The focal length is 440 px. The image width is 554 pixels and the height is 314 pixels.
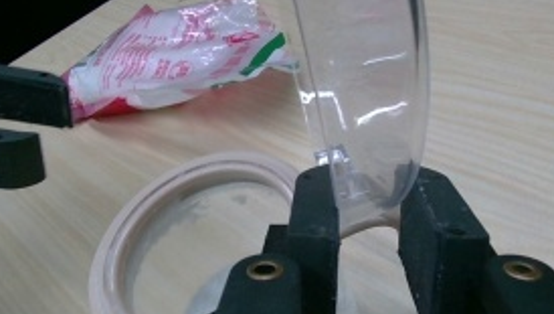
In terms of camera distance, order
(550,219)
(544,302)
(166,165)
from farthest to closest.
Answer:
1. (166,165)
2. (550,219)
3. (544,302)

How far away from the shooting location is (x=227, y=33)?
1.156 ft

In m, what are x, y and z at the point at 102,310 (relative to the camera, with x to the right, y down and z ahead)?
(-0.048, 0.043, 0.127)

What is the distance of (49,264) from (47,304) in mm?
30

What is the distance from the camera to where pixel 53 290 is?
278mm

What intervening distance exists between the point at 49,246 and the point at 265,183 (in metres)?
0.206

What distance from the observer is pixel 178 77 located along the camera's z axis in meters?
0.327

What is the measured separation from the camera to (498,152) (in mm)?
245

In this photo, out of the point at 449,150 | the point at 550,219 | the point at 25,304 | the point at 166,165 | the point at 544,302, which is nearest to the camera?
the point at 544,302

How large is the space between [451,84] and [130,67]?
238mm

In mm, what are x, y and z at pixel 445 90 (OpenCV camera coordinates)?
(117, -46, 294)

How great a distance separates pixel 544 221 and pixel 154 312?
21.1 cm

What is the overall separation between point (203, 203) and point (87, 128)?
0.818 ft

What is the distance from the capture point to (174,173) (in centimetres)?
17.3

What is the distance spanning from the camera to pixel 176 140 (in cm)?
34.1

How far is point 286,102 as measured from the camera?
33.4 centimetres

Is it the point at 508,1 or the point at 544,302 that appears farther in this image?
the point at 508,1

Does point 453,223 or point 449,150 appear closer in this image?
point 453,223

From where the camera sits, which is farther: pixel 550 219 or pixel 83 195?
pixel 83 195

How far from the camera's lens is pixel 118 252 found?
0.494 feet

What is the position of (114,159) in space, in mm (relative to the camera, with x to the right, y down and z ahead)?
(-121, 2, 348)

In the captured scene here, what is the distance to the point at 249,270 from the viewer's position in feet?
0.232
